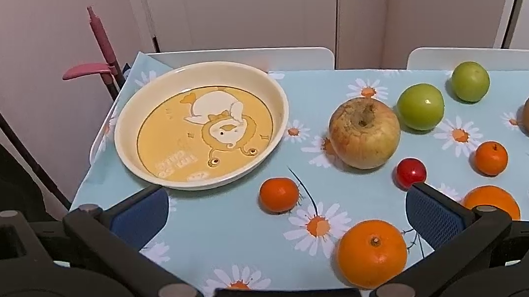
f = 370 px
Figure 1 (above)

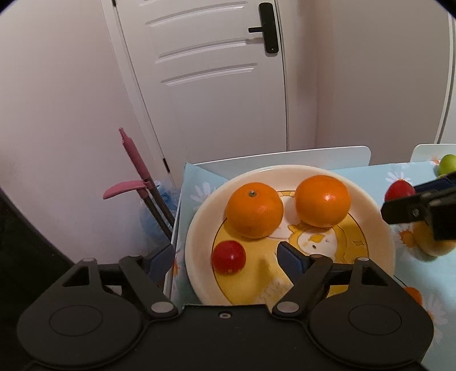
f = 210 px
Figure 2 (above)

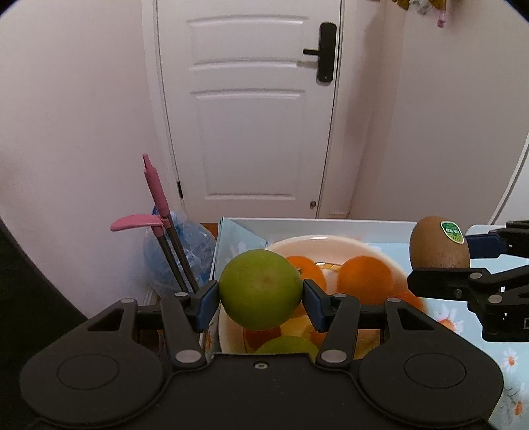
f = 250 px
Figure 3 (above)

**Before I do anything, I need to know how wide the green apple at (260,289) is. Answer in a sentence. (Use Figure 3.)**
The real-world width of the green apple at (260,289) is close to 0.048 meters.

